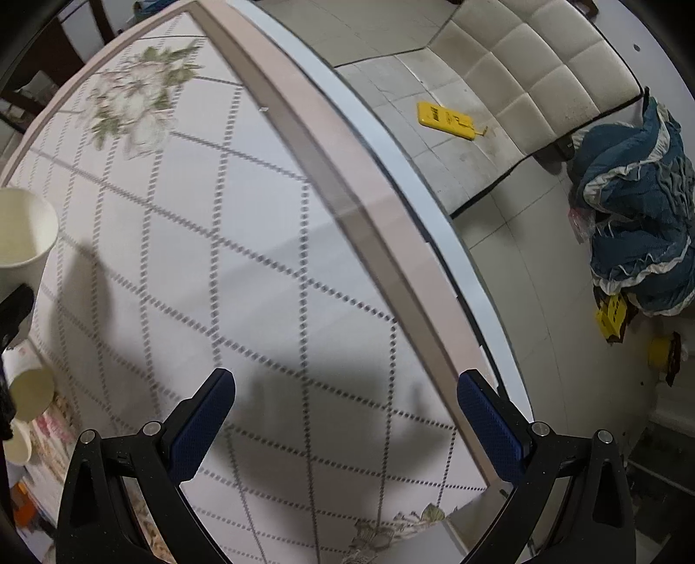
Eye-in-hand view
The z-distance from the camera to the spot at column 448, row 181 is 48.3 cm.
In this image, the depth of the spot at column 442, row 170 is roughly 48.2 cm.
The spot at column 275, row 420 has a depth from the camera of 16.2 cm.
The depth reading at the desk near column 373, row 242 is 16.6 cm.
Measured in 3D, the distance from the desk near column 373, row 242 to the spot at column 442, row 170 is 42.8 cm.
